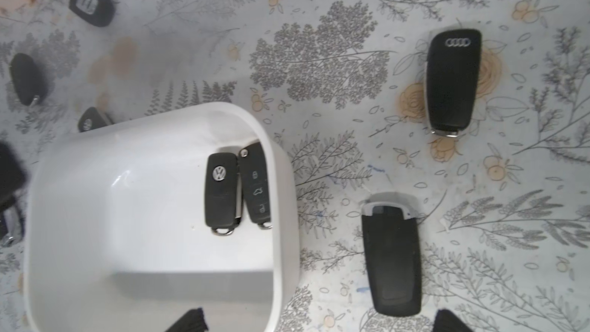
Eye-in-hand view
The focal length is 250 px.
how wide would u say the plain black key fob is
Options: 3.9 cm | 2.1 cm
3.9 cm
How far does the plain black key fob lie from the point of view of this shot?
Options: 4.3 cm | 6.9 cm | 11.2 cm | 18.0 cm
18.0 cm
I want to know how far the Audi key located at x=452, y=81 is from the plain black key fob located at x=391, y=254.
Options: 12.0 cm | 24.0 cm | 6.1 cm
12.0 cm
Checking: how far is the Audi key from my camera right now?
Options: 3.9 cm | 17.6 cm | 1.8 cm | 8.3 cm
17.6 cm
